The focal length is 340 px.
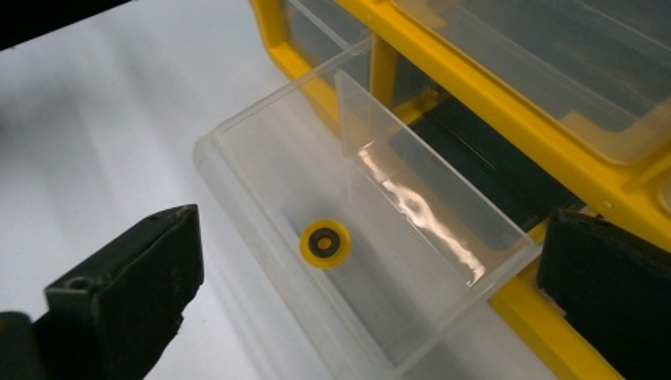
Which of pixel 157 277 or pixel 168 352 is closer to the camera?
pixel 157 277

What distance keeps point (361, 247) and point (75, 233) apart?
203 millimetres

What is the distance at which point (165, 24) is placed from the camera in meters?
0.348

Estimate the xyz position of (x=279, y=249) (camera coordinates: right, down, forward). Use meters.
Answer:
(-0.019, 0.021, 0.122)

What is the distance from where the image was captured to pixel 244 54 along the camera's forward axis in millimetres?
319

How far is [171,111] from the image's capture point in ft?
0.957

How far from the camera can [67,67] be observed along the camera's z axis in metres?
0.327

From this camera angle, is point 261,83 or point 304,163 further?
point 261,83

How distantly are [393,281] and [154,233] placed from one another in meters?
0.166

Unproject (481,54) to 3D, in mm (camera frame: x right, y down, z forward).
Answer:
(55, -51, 128)

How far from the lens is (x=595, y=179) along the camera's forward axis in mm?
108

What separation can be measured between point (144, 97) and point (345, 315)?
0.834 ft

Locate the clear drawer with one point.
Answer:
[360,230]

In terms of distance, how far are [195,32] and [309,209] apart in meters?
0.232

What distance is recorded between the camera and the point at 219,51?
32.4cm

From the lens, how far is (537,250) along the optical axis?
118 mm

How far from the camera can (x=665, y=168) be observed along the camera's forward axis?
95 millimetres

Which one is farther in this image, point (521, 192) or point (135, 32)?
point (135, 32)
